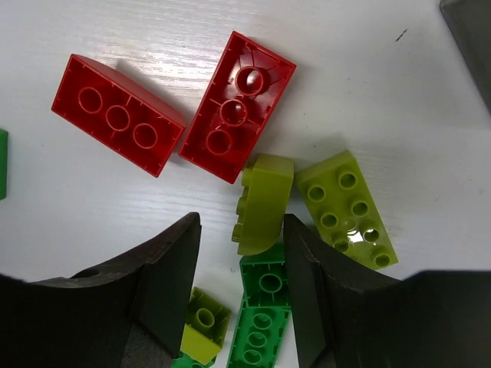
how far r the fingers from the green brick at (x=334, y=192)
About 0.050 meters
